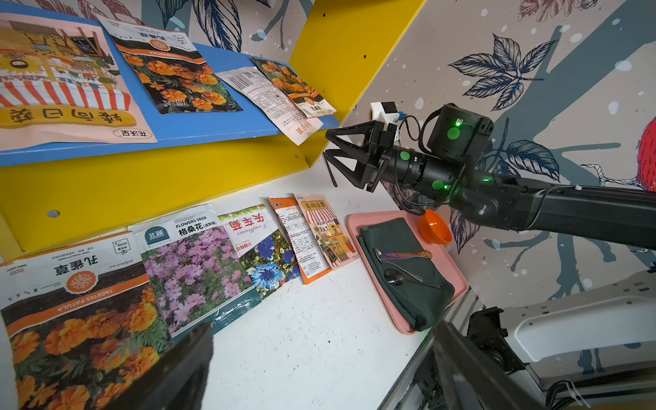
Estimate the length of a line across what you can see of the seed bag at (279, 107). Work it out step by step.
Actual size ≈ 16.9 cm
Opposite edges: (236, 69), (311, 135)
Size in pixels = √((311 - 236)² + (135 - 69)²) = 100 px
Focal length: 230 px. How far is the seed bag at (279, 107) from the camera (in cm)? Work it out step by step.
Distance from the camera = focal length × actual size / size in pixels = 230 × 16.9 / 100 = 38.9 cm
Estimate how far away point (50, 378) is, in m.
0.205
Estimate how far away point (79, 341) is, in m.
0.227
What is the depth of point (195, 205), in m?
0.378
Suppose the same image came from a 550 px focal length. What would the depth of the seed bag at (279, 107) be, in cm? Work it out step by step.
Distance from the camera = focal length × actual size / size in pixels = 550 × 16.9 / 100 = 93.0 cm
